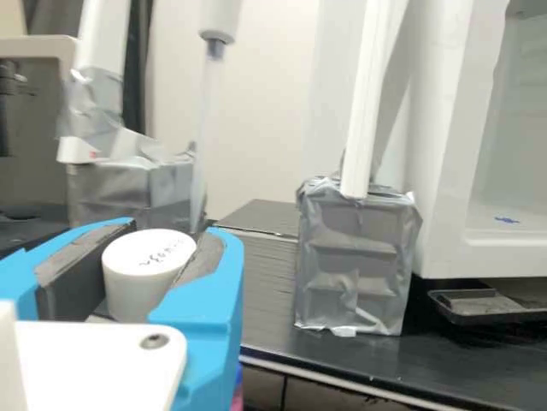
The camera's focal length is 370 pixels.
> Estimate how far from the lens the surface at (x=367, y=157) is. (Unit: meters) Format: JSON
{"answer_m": 0.282}
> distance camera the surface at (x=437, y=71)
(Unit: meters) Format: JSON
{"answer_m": 0.307}
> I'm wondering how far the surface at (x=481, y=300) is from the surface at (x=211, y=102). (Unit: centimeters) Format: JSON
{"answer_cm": 29.7}
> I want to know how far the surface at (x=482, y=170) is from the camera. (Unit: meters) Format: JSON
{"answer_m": 0.637}
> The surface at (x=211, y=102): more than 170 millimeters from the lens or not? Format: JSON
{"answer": true}
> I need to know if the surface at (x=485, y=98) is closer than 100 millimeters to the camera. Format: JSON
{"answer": false}
